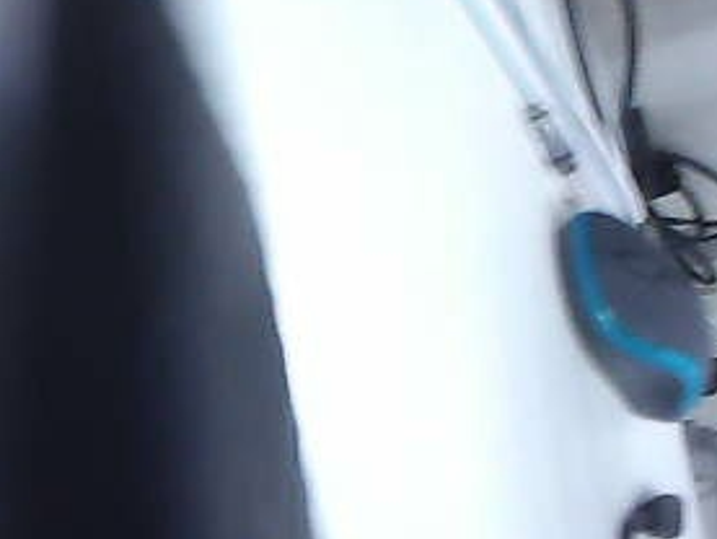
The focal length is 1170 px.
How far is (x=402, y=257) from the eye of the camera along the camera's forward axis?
28.7 centimetres

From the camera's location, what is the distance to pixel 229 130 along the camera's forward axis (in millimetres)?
221

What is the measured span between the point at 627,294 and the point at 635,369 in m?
0.03

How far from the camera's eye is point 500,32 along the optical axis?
0.43m

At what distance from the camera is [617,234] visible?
0.41 metres

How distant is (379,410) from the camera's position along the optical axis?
24.9 centimetres

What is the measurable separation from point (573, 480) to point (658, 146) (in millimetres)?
401

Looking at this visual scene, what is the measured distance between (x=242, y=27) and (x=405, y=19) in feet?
0.37

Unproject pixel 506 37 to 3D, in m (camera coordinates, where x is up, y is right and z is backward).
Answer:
(0.086, 0.054, -0.431)

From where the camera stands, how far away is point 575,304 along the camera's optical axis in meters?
0.41

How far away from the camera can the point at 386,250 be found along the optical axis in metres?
0.28

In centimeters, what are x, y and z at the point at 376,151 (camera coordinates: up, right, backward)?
(3.0, 0.5, -29.3)

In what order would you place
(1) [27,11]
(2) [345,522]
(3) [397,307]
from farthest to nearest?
(3) [397,307] → (2) [345,522] → (1) [27,11]

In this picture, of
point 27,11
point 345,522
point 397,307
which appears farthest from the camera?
point 397,307

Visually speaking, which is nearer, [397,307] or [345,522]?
[345,522]

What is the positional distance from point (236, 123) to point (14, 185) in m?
0.07

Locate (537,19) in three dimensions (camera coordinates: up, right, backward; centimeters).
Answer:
(10.9, 7.8, -51.0)

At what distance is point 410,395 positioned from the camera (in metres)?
0.27

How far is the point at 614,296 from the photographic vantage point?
0.40m

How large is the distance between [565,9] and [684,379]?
22.6 centimetres

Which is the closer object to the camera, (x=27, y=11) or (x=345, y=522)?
(x=27, y=11)

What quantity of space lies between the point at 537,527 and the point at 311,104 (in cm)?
13.7
